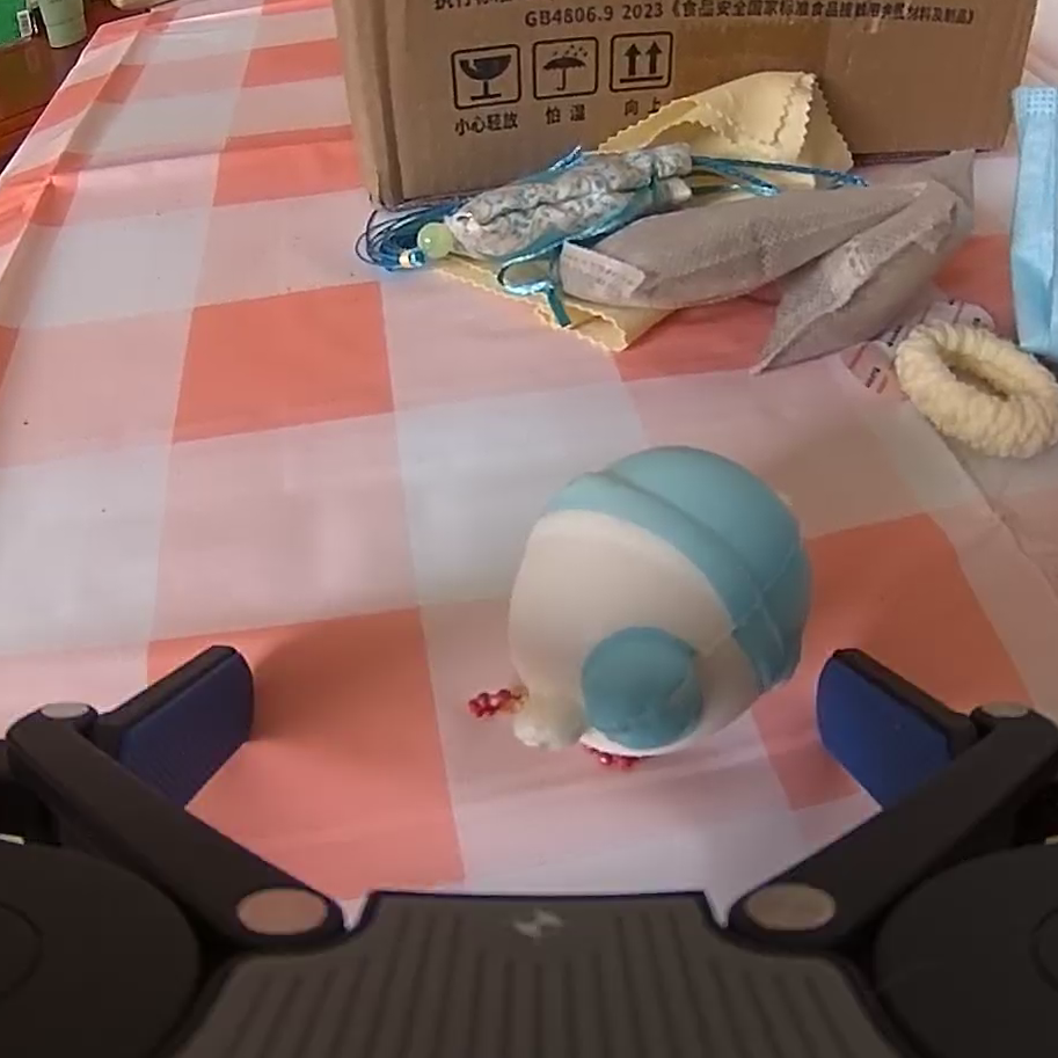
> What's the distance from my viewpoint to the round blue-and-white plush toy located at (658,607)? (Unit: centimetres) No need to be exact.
Around 12 centimetres
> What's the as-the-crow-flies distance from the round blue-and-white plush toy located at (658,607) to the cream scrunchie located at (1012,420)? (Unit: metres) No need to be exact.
Around 0.12 metres
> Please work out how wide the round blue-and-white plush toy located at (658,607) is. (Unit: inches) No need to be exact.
Around 2 inches
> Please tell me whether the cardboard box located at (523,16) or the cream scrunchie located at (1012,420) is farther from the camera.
The cardboard box
